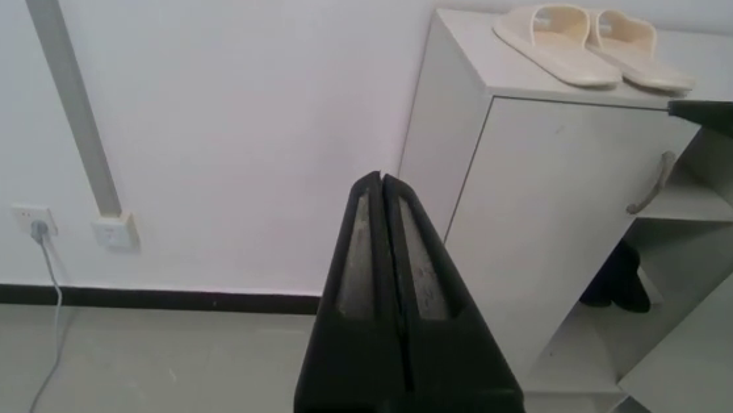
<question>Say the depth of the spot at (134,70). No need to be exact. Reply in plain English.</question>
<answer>Roughly 751 mm.</answer>
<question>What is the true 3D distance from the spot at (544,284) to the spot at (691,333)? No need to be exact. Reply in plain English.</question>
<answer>Close to 384 mm.</answer>
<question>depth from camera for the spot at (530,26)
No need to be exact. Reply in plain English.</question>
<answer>That's 588 mm.</answer>
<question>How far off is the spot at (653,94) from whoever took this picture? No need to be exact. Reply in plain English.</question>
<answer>That's 535 mm.</answer>
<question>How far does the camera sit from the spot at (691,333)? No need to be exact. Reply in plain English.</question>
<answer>871 mm from the camera.</answer>
